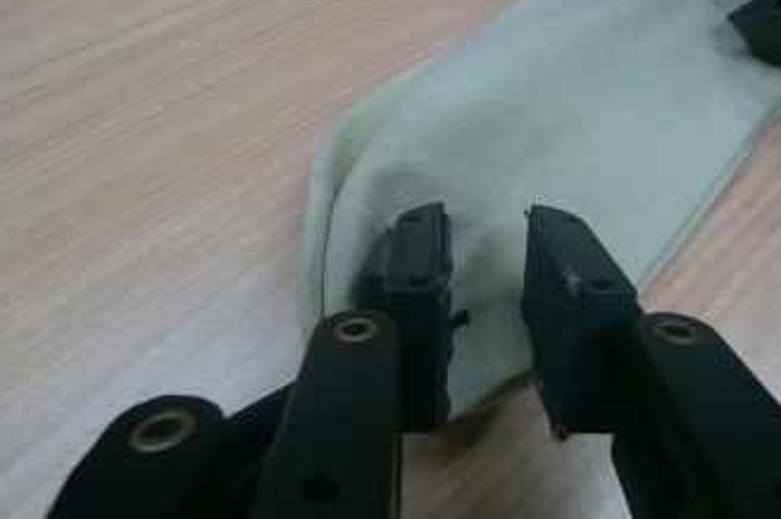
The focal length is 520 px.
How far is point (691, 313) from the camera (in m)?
0.113
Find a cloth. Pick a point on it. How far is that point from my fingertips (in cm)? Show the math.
Where the fingertips would meet: at (482, 268), depth ≈ 11.4 cm
Cloth: at (594, 110), depth ≈ 11.8 cm
Forward = object depth − fingertip depth = 11.8 − 11.4 = 0.4 cm
Right of the fingertips ≈ 2.6 cm
Down from the fingertips ≈ -3.6 cm
Distance = √(forward² + right² + down²) = √(0.4² + 2.6² + (-3.6)²) = 4.5 cm
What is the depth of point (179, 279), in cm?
11.5
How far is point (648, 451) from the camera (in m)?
0.064
